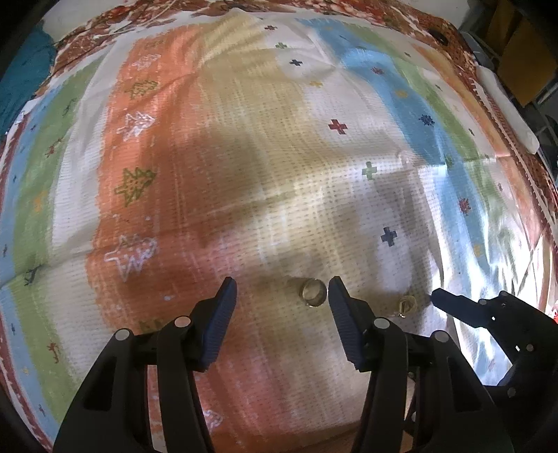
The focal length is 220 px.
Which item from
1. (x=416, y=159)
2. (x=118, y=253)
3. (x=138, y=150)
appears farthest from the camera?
(x=416, y=159)

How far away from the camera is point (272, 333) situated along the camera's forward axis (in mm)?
131

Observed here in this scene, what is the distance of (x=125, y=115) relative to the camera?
15.4 cm

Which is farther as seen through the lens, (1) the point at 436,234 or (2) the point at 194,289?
(1) the point at 436,234

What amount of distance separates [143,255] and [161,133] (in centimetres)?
11.1

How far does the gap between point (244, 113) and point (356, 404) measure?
0.265m

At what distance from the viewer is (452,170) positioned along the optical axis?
19.4cm

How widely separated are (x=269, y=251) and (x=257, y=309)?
1.56 inches

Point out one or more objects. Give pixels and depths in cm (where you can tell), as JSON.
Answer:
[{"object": "gold band", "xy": [313, 291]}, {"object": "striped cloth", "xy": [216, 146], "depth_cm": 15.7}]

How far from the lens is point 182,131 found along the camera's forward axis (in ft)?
0.519

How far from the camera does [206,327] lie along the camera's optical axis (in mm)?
76

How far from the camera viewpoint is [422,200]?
16.8 centimetres

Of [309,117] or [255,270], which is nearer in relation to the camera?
[255,270]

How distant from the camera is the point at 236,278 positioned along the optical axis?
0.137 meters

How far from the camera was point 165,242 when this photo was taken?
0.126 m

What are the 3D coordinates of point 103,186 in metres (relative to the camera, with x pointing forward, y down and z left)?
(0.136, -0.038, 0.157)

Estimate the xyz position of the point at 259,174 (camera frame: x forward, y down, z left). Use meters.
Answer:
(0.151, -0.040, 0.017)

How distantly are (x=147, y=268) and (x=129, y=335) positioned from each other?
6.7cm
